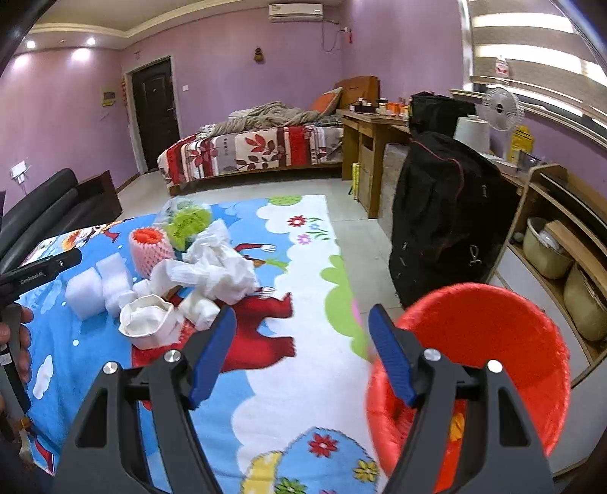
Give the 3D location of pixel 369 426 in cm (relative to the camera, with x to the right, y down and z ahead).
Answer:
(5.5, 14.7, 14.7)

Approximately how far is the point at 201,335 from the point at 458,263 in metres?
0.783

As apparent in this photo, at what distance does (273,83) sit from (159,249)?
3.559m

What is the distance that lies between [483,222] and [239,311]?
708 mm

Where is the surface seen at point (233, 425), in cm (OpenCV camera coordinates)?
(-6.4, 16.2, 16.4)

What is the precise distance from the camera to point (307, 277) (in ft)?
1.065

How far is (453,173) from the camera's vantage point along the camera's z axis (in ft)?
1.819

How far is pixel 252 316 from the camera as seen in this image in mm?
273

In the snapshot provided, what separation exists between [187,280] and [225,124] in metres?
2.619

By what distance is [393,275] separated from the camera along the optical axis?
105.2 cm

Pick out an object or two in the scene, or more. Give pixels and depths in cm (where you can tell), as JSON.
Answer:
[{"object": "black bag", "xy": [444, 217], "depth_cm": 63.6}, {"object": "red bin", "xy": [493, 342], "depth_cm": 22.8}, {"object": "black sofa", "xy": [42, 209]}, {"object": "desk", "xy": [372, 129], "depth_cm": 126.0}, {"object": "cloth", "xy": [304, 274], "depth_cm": 33.0}, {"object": "bed", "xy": [250, 148], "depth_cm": 203.6}]

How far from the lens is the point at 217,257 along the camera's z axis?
0.963 ft

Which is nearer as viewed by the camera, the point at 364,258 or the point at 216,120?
the point at 364,258

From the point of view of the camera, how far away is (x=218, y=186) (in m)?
2.300

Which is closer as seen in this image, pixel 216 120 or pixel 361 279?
pixel 361 279

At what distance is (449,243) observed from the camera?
2.099 feet

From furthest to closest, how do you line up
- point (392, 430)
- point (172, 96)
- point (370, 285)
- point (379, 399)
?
point (172, 96)
point (370, 285)
point (379, 399)
point (392, 430)

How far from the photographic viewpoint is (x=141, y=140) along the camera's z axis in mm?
3142
